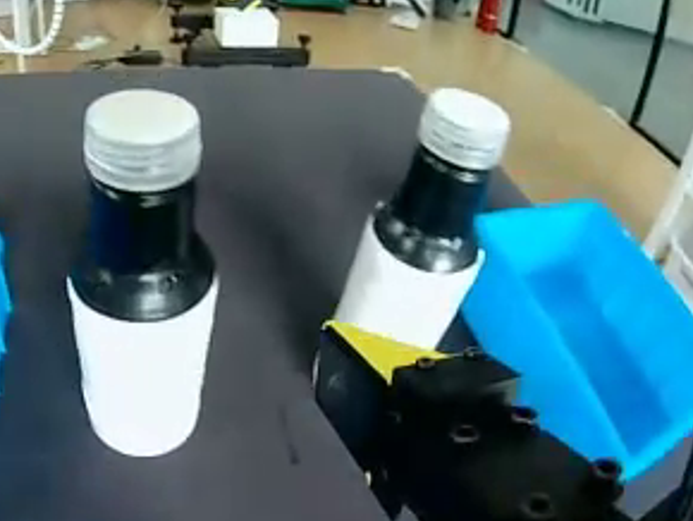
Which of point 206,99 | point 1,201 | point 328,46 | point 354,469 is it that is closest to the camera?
point 354,469

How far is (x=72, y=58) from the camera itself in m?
2.258

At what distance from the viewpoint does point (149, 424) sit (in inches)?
9.13

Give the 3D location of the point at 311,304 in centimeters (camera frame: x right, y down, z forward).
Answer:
(-2.5, 3.3, 38.4)

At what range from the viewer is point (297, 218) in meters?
0.456

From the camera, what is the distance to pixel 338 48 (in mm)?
2992

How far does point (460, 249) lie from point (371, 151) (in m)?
0.356

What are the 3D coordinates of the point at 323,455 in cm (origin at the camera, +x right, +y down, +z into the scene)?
(-0.6, 11.7, 29.2)

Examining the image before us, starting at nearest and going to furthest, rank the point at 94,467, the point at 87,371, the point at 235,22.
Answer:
1. the point at 87,371
2. the point at 94,467
3. the point at 235,22

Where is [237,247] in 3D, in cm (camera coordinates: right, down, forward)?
(-8.9, -1.1, 41.0)

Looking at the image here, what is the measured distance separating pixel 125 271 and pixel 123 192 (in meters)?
0.034

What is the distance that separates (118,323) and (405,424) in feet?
0.423

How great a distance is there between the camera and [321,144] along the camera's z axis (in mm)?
566

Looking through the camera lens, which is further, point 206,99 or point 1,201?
point 206,99

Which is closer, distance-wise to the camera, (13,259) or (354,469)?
(354,469)

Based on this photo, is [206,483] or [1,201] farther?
[1,201]

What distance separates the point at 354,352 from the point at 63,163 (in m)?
0.439

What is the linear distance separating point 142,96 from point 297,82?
0.561 metres

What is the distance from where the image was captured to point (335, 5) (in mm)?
3662

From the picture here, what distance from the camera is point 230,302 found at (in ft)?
1.198

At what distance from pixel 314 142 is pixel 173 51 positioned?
2.391 m

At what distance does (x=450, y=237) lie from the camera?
23.6 cm

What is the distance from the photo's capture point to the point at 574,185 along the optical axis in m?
2.299
